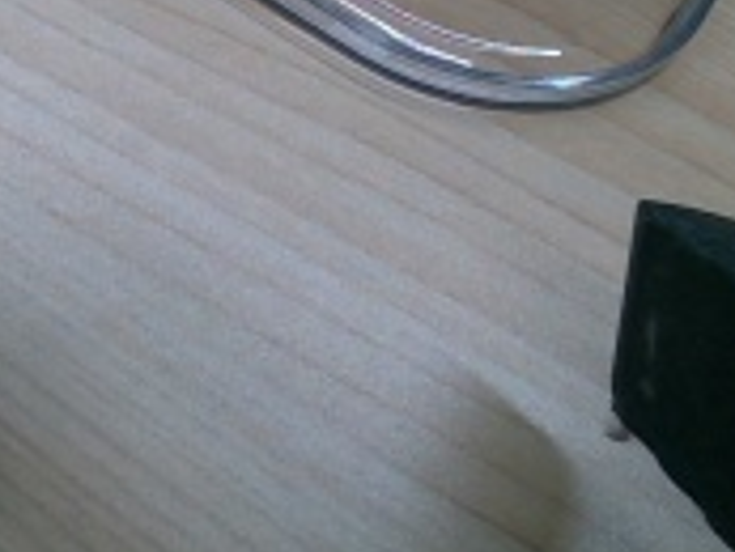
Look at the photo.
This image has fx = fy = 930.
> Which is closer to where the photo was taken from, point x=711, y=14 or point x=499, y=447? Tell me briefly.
Looks like point x=499, y=447.
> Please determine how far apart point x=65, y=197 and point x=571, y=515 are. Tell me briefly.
Looks like 7.2 centimetres.
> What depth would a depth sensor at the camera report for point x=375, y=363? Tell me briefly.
The depth is 11.7 centimetres.
